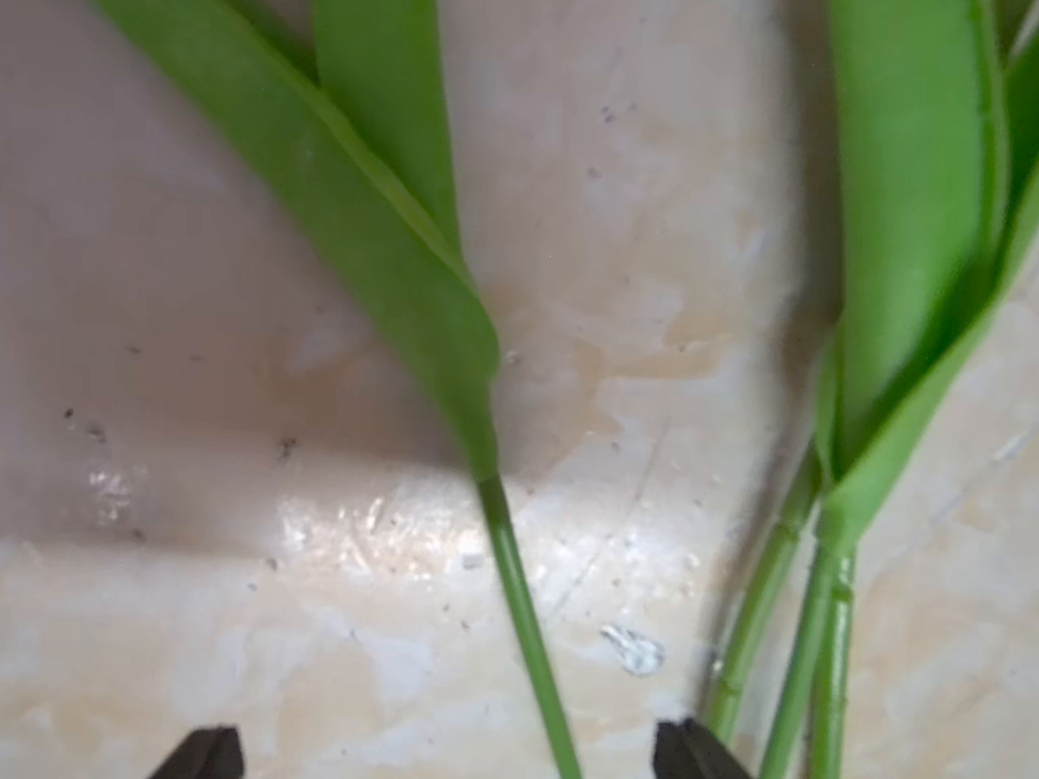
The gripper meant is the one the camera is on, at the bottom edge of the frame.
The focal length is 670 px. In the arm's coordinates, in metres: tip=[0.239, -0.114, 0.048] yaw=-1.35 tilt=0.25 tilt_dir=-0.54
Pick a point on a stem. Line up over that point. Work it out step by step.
Stem: pixel (497, 511)
Where the gripper would land: (409, 597)
Gap right in the image ≈ 0.017 m
Gap up in the image ≈ 0.018 m
Image right, in the arm's axes = (cos(yaw), sin(yaw)) = (cos(-1.35), sin(-1.35)) = (0.219, -0.976)
Image up, in the arm's axes = (-sin(yaw), cos(yaw)) = (0.976, 0.219)
Move = gap right · image right + gap up · image up = 0.017 · (0.219, -0.976) + 0.018 · (0.976, 0.219) = (0.021, -0.013) m
Target = tip + move = (0.239, -0.114) + (0.021, -0.013) = (0.260, -0.127) m
Distance to move = √(0.021² + (-0.013)²) = 0.025 m
Lined up before moving (within 0.02 m)? 0.025 ≥ 0.02, so no
